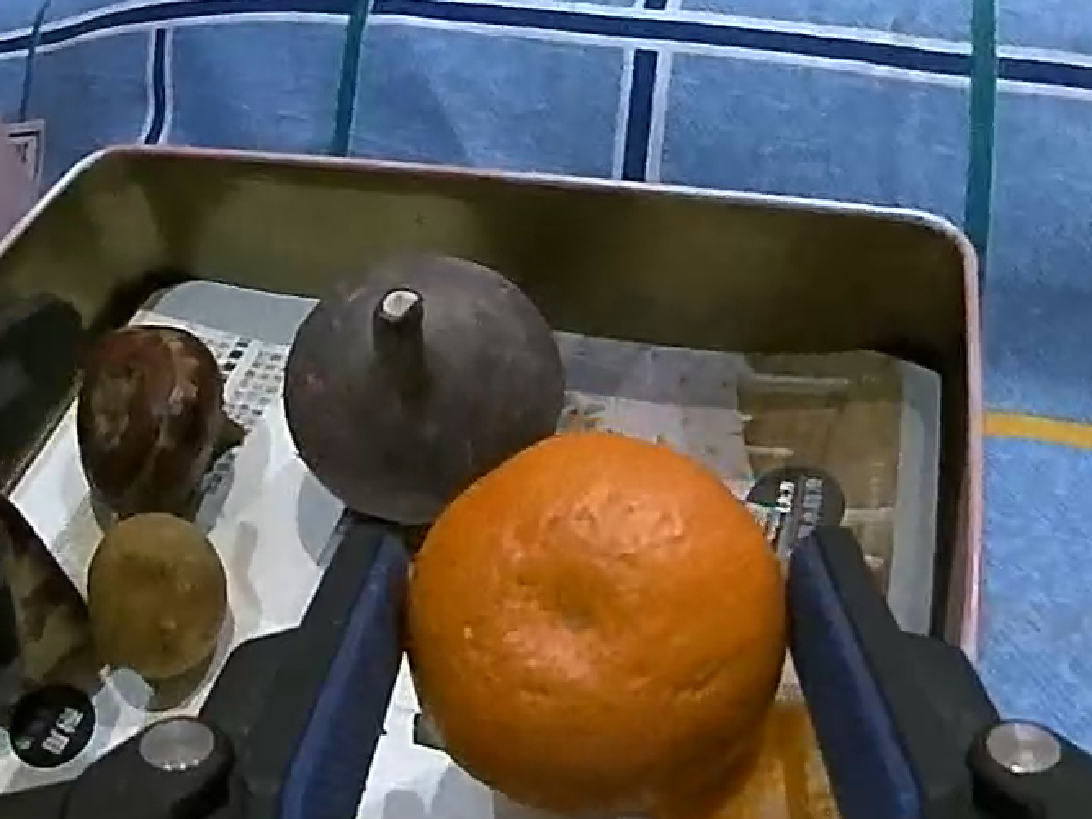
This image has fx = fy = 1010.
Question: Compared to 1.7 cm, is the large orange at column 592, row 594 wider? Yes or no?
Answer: Yes.

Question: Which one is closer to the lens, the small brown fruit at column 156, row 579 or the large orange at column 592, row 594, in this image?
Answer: The large orange.

